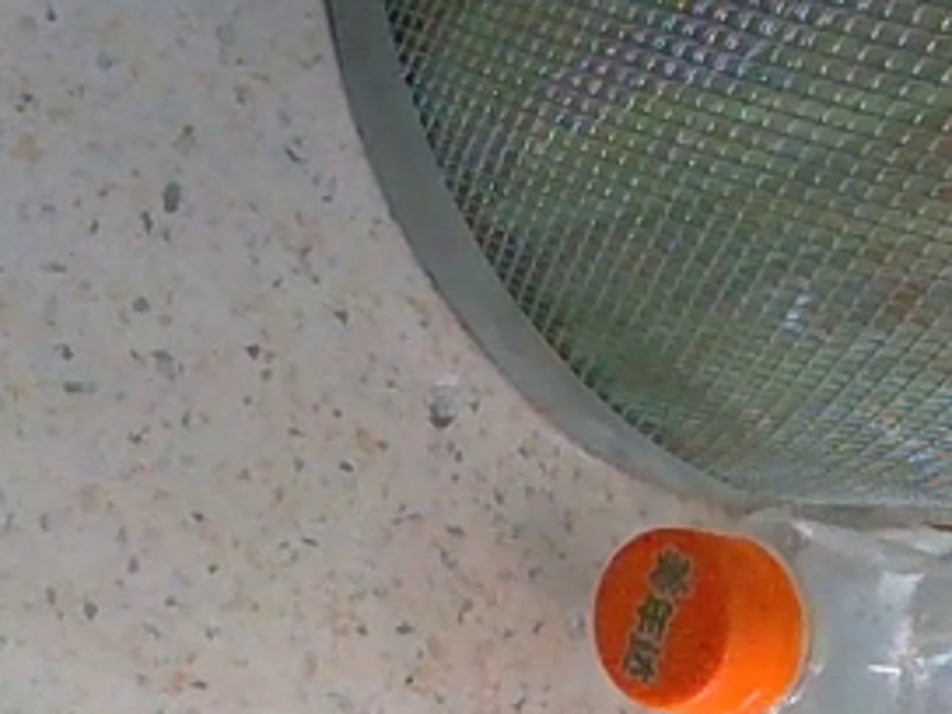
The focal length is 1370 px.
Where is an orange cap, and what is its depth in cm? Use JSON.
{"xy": [701, 621], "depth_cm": 21.5}
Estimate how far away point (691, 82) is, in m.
0.20
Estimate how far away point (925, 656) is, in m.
0.23
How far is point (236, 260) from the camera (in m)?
0.23
